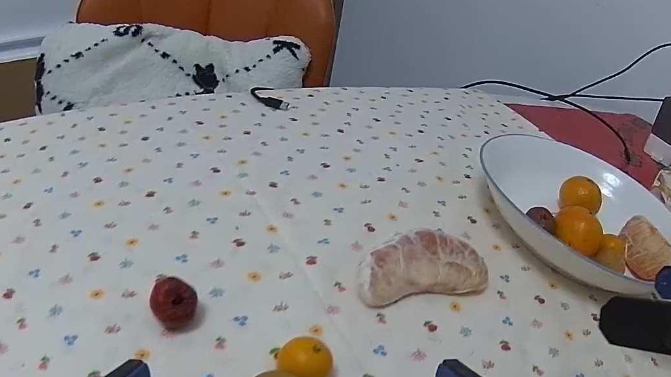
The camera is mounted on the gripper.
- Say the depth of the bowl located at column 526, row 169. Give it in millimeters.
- 401 mm.
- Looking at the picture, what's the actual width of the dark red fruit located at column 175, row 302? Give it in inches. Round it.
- 1 in.
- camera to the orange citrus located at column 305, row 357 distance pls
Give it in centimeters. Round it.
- 21 cm.
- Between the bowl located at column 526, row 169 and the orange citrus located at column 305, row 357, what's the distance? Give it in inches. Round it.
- 12 in.
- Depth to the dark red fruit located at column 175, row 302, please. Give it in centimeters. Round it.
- 23 cm.
